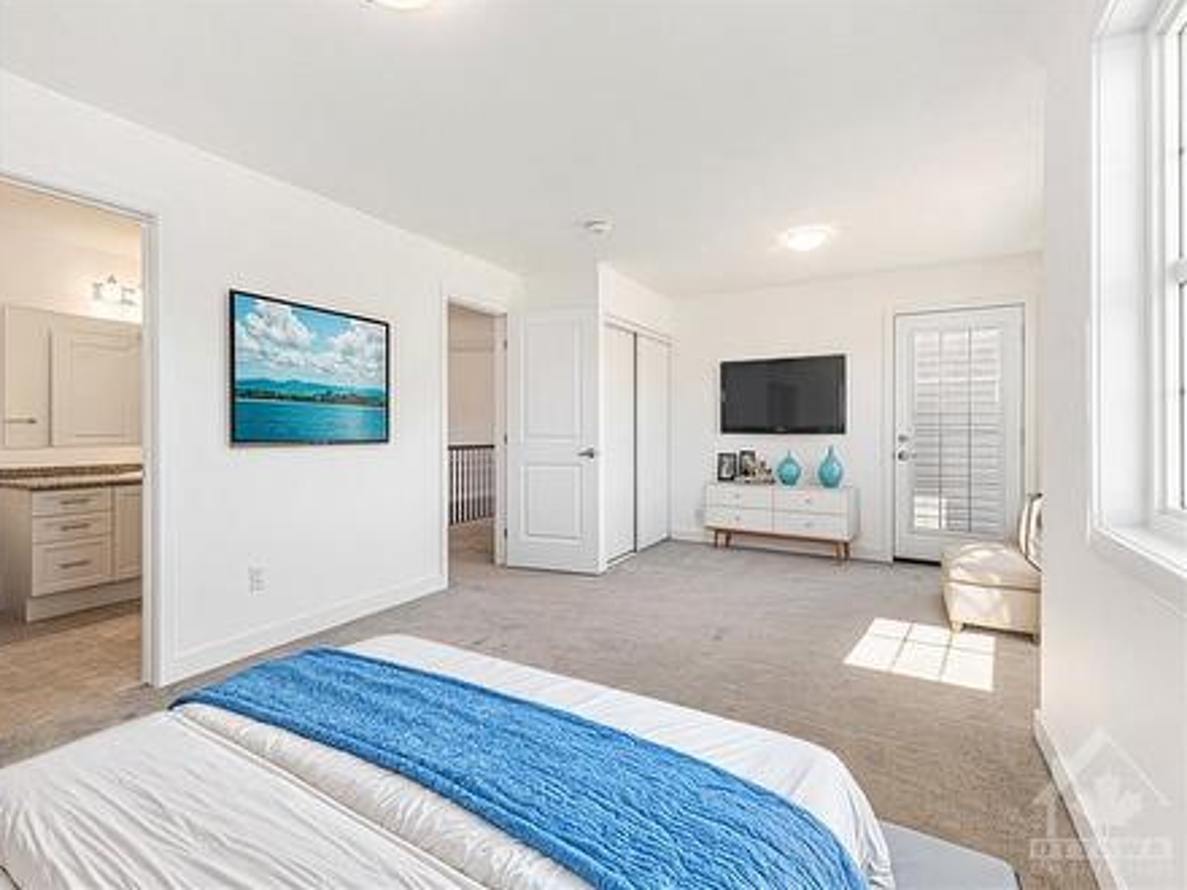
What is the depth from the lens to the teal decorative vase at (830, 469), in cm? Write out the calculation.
Edge pixels: (831, 445), (830, 488)
Real size parallel to the image plane ≈ 37.4 cm
Size in pixels = √((831 - 830)² + (488 - 445)²) = 43 px
Focal length ≈ 660 px
Depth = focal length × real size / size in pixels = 660 × 37.4 / 43 = 574.0 cm
